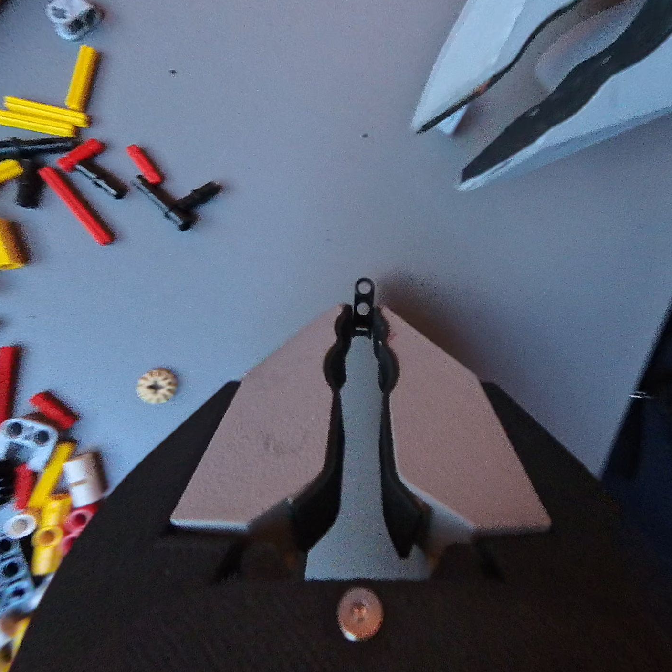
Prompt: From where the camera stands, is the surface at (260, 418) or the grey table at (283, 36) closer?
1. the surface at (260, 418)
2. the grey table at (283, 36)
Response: 1

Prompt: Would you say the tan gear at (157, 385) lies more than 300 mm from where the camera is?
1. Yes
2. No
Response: 2

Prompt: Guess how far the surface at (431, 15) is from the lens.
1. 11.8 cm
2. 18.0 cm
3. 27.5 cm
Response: 2

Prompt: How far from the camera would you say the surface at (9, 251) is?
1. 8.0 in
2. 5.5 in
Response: 2

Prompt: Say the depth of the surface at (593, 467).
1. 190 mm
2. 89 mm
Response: 1

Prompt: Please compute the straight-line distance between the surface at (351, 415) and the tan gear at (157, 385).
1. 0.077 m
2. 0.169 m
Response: 1

